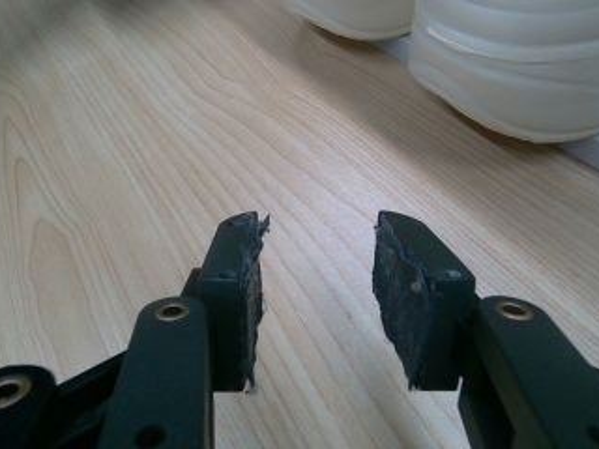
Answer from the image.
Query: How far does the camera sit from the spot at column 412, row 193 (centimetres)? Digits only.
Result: 16.8
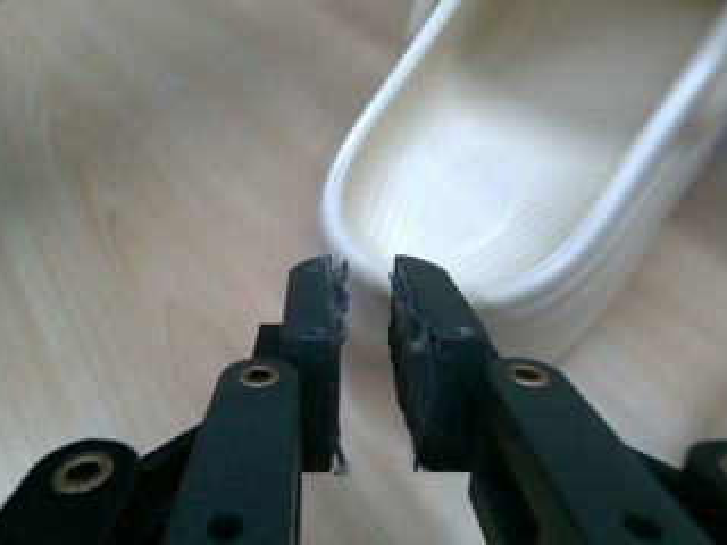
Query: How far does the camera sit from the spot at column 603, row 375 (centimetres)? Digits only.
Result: 15.2
